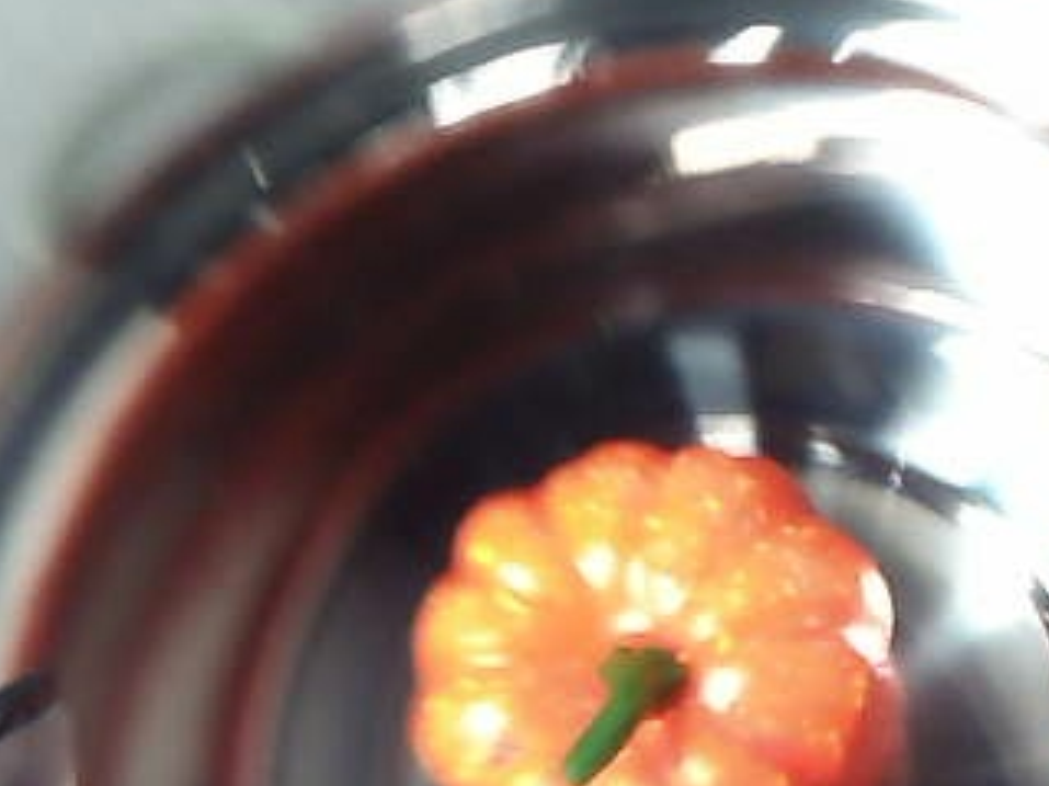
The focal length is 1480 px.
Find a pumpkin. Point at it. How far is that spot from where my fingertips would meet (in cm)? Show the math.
Where the fingertips would meet: pixel (590, 712), depth ≈ 13.4 cm
Pumpkin: pixel (656, 679), depth ≈ 21.5 cm
Forward = object depth - fingertip depth = 21.5 - 13.4 = 8.1 cm
Right of the fingertips ≈ 0.9 cm
Down from the fingertips ≈ 1.1 cm
Total distance = sqrt(forward^2 + right^2 + down^2) = sqrt(8.1^2 + 0.9^2 + 1.1^2) = 8.2 cm
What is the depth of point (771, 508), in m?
0.23
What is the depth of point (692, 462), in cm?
23.7
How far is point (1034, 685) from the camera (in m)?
0.28
